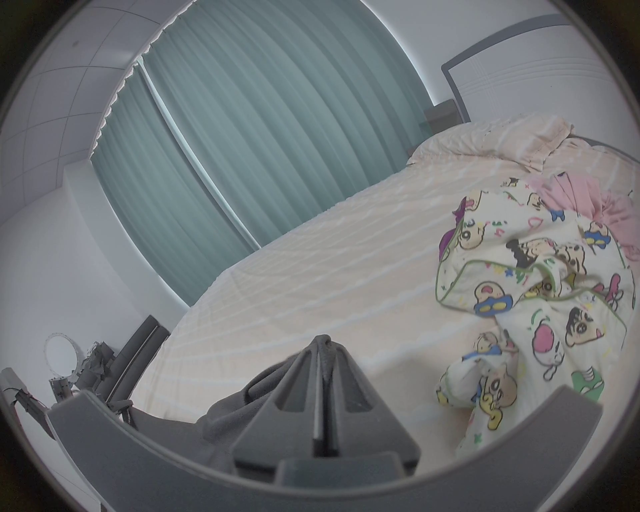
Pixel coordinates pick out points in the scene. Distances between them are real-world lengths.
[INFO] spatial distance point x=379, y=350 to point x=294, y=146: 130.2 cm.
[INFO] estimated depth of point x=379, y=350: 19.5 cm.
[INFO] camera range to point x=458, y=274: 13.8 cm.
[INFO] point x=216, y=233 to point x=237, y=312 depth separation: 94.6 cm.
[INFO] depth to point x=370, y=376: 17.3 cm.
